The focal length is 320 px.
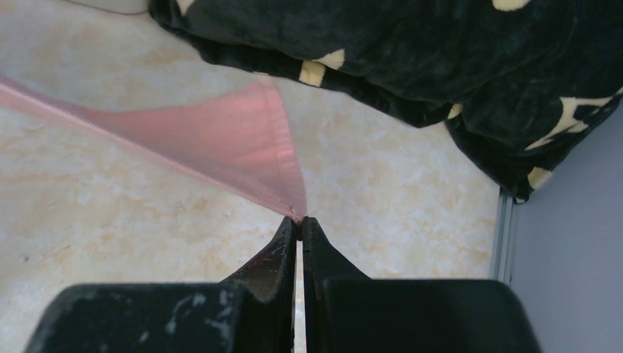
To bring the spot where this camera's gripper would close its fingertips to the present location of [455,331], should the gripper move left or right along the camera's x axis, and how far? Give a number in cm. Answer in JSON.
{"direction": "right", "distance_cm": 1.8}

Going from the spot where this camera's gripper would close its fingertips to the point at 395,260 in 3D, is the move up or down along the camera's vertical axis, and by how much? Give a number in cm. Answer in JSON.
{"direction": "down", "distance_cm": 9.4}

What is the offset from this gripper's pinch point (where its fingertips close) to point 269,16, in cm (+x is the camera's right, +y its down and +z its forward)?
(-4.3, -20.1, 20.4)

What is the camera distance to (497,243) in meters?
0.489

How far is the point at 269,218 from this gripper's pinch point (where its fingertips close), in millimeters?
274

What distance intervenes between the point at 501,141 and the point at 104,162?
0.541 metres

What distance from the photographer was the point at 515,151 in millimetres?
473

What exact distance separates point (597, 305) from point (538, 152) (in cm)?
21.7

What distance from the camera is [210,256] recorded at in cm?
39.3

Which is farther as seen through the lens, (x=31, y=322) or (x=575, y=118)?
(x=575, y=118)

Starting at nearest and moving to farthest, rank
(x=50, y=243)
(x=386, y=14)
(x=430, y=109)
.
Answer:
(x=386, y=14), (x=50, y=243), (x=430, y=109)

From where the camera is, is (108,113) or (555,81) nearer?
(555,81)

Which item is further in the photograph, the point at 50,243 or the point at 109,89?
the point at 109,89

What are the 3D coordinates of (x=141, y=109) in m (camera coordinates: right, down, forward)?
(-0.220, -0.089, 0.408)

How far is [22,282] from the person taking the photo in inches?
13.66

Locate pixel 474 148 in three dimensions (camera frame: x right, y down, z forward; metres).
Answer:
(0.253, -0.046, 0.492)

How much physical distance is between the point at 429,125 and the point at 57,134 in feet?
1.639

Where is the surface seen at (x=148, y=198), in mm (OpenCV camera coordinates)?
(-202, 25, 389)

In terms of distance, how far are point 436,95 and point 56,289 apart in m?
0.514

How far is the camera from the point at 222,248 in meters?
0.398

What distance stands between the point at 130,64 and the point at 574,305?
0.677m

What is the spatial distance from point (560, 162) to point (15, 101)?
772 millimetres

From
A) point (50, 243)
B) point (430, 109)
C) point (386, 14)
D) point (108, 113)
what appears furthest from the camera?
point (430, 109)

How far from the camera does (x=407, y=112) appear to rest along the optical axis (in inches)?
18.62

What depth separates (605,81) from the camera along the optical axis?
14.44 inches

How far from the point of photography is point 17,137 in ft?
1.219

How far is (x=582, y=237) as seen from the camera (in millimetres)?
439
